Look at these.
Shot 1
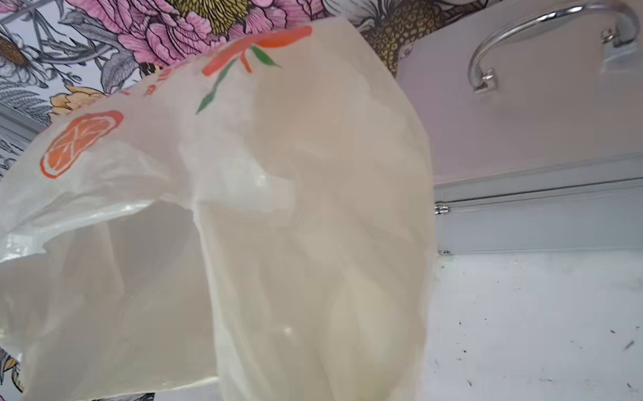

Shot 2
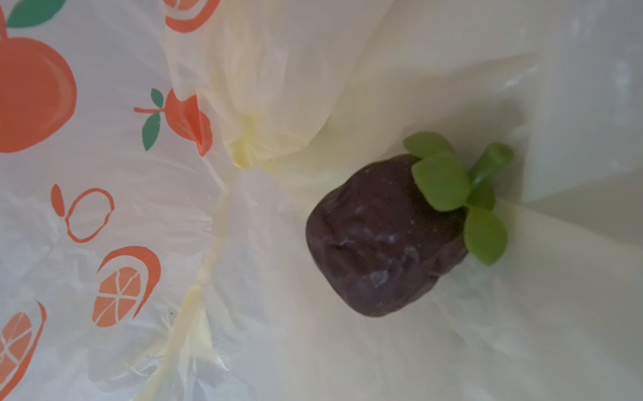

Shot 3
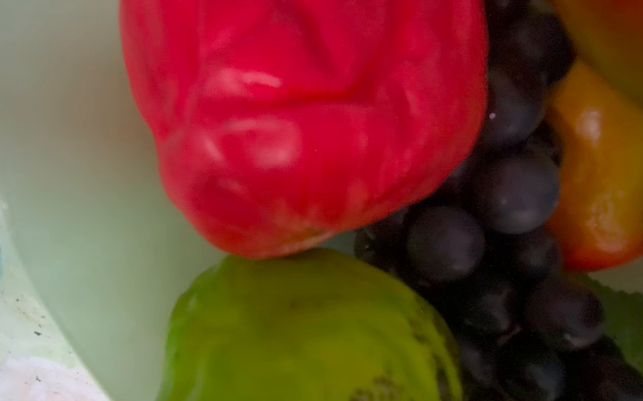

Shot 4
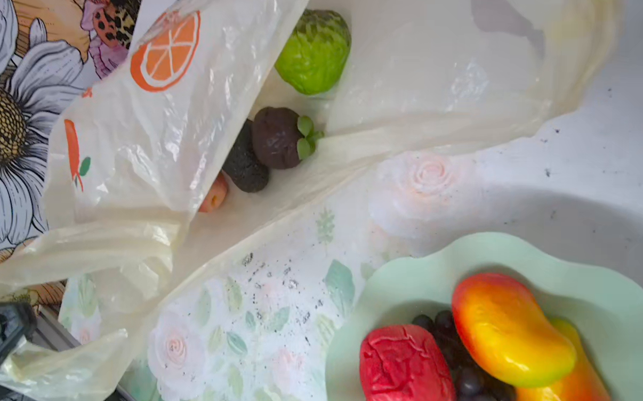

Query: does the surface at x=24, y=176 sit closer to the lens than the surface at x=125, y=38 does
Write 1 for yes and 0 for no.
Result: 1
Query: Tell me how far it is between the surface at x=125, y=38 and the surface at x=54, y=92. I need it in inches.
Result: 6.2
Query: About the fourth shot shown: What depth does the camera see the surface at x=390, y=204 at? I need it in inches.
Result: 13.8
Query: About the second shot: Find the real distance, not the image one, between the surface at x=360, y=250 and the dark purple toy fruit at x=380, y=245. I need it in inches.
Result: 0.3
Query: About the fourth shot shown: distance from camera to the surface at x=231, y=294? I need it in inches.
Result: 16.3
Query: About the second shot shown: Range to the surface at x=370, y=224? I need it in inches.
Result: 5.1
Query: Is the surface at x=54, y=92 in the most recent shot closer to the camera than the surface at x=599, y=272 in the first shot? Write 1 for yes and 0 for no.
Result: 0
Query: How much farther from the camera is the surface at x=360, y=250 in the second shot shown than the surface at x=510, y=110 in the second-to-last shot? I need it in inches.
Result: 1.8
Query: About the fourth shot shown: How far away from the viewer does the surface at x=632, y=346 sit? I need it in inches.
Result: 8.5
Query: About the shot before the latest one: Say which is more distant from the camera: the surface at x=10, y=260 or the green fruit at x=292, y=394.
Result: surface at x=10, y=260
